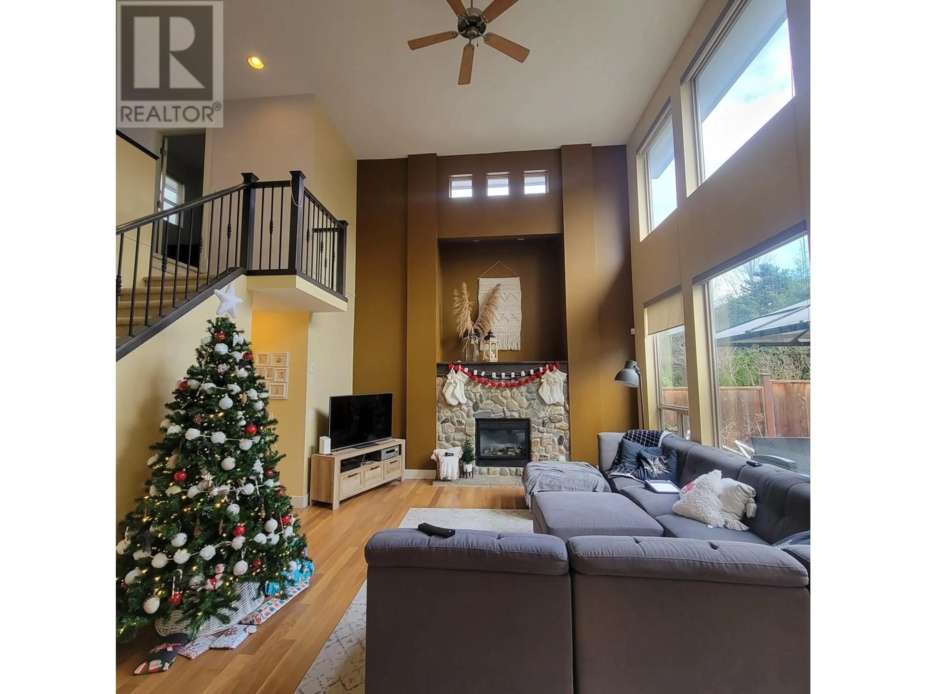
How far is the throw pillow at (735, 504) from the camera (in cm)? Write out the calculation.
Edges: (738, 481), (738, 531)
Physical size ~ 31.1 cm
Size in the image = 531 - 481 = 50 px
Focal length ~ 380 px
Distance = focal length * physical size / size in the image = 380 * 31.1 / 50 = 236.4 cm
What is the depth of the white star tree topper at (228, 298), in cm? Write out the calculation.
Edges: (233, 284), (233, 317)
Physical size ~ 23.7 cm
Size in the image = 317 - 284 = 33 px
Distance = focal length * physical size / size in the image = 380 * 23.7 / 33 = 272.9 cm
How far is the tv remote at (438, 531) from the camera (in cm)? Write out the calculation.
Edges: (417, 527), (454, 535)
Physical size ~ 14.5 cm
Size in the image = sqrt((454 - 417)**2 + (535 - 527)**2) = 38 px
Distance = focal length * physical size / size in the image = 380 * 14.5 / 38 = 145.0 cm
